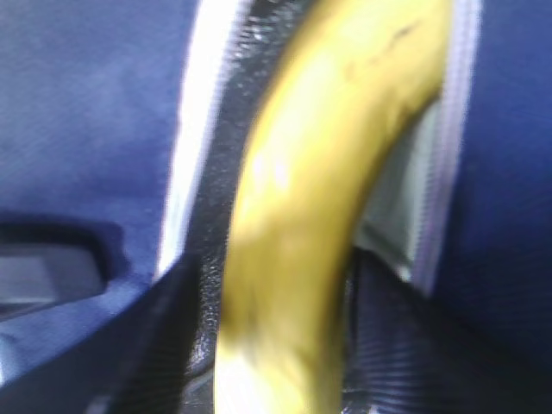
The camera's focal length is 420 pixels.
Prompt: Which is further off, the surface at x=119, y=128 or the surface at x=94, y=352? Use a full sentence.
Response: When the surface at x=119, y=128 and the surface at x=94, y=352 are compared by camera distance, the farther is the surface at x=119, y=128.

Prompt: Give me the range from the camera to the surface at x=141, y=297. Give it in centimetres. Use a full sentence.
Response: The distance from the camera to the surface at x=141, y=297 comes out to 9.2 centimetres.

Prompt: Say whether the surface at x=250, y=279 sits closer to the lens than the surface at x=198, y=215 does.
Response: yep

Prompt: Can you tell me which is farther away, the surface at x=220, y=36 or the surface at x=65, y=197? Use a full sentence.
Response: Given the surface at x=220, y=36 and the surface at x=65, y=197, the farther one from the lens is the surface at x=65, y=197.

